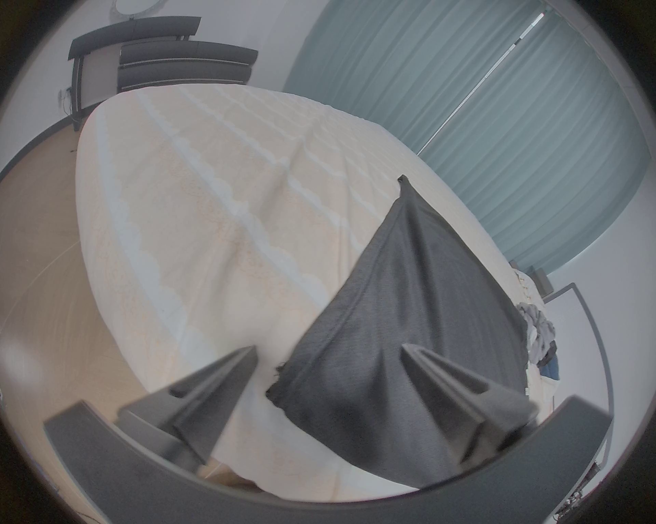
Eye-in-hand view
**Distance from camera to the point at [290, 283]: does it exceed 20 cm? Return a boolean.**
False

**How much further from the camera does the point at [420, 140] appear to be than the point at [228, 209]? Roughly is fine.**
About 106 cm

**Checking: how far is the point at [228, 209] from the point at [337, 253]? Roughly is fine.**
About 9 cm

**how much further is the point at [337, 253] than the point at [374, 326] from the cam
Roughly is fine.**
About 3 cm

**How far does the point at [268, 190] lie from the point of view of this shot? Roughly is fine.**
About 15 cm

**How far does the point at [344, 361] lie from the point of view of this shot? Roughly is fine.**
About 10 cm

